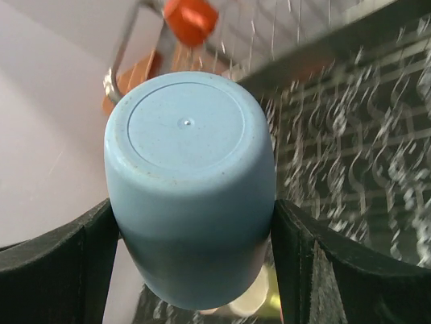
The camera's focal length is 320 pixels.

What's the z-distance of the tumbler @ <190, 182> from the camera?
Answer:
~0.095 metres
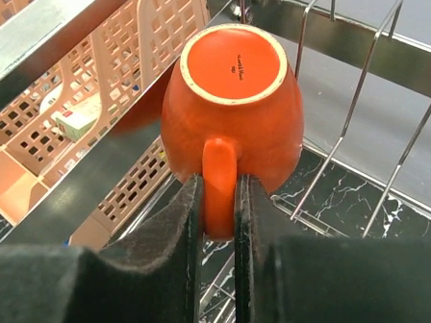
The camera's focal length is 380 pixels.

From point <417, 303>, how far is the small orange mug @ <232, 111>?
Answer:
~0.101 metres
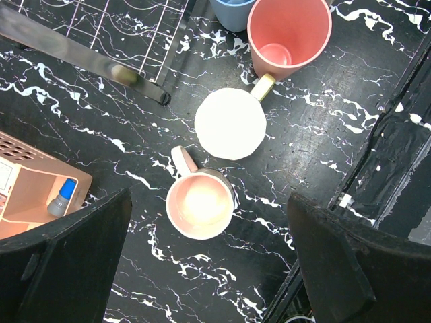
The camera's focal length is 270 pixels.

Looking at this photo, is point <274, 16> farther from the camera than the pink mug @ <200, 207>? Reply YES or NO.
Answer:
NO
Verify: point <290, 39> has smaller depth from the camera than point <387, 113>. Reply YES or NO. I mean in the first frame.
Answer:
NO
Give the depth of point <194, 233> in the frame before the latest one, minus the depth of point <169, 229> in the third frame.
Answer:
-0.343 metres
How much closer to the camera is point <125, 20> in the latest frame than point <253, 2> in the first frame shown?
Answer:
0.236 metres
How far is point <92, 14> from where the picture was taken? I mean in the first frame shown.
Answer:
~0.797 metres
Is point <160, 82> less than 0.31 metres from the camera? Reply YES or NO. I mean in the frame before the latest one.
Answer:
YES
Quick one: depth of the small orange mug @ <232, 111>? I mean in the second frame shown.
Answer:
~0.127 metres
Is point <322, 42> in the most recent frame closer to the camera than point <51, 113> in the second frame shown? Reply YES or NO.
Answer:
YES
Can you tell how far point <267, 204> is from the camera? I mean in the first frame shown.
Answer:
~0.119 metres
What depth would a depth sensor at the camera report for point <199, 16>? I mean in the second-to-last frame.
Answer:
~0.439 metres
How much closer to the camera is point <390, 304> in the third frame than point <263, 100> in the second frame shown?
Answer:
0.064 metres
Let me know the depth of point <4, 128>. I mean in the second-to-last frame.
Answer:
~0.583 metres
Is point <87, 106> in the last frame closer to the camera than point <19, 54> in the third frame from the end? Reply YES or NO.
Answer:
YES
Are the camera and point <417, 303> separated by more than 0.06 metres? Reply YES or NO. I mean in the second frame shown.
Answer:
NO
